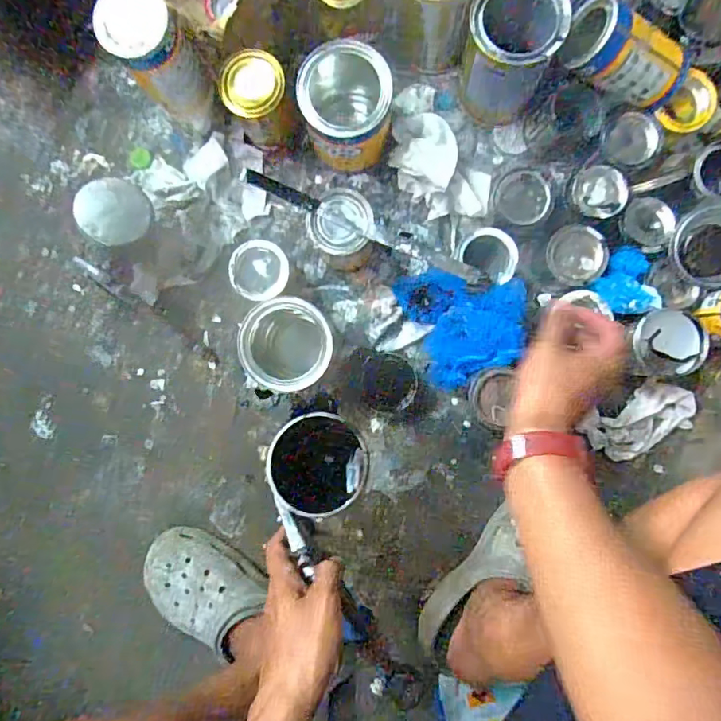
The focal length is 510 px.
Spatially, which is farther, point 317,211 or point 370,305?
point 370,305

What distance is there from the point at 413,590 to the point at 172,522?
13.46 inches

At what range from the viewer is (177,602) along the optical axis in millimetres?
660

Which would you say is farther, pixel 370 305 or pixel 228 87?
pixel 370 305

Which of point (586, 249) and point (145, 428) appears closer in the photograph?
point (586, 249)

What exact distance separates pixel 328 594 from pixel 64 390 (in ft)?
1.678

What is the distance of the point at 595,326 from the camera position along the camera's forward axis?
0.483 metres

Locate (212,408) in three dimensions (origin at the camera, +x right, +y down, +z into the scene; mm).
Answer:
(-205, 67, 711)

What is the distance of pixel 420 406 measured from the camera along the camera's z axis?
27.65 inches

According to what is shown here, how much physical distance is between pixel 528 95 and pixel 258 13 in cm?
32.3

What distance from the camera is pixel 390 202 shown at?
695 mm

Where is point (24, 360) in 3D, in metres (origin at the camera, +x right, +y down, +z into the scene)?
(-0.471, -0.001, 0.719)

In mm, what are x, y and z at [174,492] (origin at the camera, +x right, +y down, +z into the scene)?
(-257, 182, 711)

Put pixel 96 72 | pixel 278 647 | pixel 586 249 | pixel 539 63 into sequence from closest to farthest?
pixel 278 647, pixel 539 63, pixel 586 249, pixel 96 72

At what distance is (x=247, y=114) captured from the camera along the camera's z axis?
0.587 metres

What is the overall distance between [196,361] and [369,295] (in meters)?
0.257

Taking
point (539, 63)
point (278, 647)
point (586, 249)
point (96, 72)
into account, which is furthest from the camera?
point (96, 72)

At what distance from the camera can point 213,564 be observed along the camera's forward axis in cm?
66.0

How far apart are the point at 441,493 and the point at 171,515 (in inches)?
14.67

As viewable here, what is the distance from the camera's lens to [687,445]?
2.257ft

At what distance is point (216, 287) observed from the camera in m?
0.707

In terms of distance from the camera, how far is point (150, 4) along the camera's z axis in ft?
1.653

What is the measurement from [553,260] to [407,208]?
20.3 cm
